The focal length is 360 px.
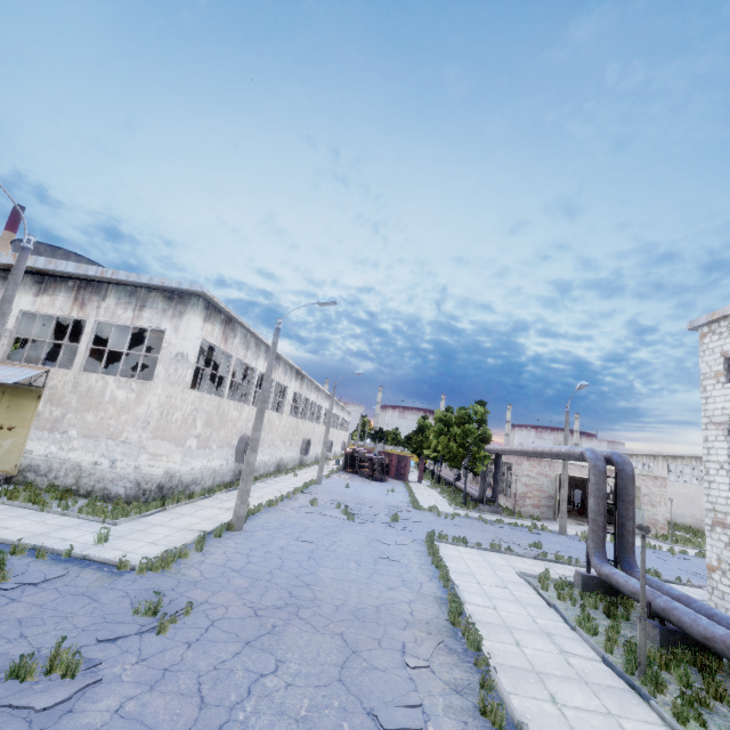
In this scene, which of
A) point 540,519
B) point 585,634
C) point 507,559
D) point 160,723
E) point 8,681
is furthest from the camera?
point 540,519

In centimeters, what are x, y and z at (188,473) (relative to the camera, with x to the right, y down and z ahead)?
(-904, 559, 1872)

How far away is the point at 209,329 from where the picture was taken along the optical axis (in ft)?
61.8

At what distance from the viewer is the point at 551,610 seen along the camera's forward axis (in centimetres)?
1137

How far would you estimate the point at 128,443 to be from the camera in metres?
16.4

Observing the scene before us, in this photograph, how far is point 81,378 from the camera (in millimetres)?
17188

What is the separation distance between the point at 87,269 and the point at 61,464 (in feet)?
30.1

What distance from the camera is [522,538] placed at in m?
21.6

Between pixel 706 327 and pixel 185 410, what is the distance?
918 inches

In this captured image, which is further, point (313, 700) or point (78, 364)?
point (78, 364)

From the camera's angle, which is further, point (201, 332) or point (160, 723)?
point (201, 332)

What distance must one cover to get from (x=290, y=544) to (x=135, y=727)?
9.09 metres

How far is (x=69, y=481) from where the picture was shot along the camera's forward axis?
1619cm

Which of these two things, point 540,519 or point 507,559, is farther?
point 540,519

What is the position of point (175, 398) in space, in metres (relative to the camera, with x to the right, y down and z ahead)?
(-8.69, 1.54, 16.70)

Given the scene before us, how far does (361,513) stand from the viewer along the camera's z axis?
21109 mm

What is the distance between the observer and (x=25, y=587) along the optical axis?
8.07m

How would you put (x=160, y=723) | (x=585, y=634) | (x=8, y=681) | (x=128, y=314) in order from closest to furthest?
(x=160, y=723) → (x=8, y=681) → (x=585, y=634) → (x=128, y=314)

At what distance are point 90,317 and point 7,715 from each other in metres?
17.1

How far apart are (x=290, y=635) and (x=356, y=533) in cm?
959

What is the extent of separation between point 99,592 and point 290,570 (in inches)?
194

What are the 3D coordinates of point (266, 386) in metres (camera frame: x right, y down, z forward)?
(-4.25, 0.91, 15.73)

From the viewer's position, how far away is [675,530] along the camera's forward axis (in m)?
37.0
